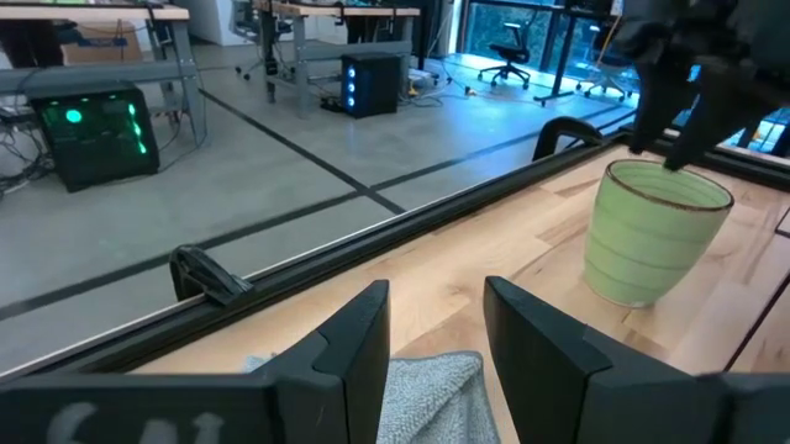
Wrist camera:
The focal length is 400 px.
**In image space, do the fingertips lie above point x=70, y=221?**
no

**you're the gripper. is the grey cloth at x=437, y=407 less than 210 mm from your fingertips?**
yes

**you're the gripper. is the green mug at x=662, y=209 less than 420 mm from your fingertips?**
yes

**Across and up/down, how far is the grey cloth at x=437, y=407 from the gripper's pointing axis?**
right 11 mm, down 117 mm

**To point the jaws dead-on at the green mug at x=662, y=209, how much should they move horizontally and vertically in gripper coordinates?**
right 173 mm, down 28 mm

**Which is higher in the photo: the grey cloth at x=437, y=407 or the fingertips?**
the fingertips

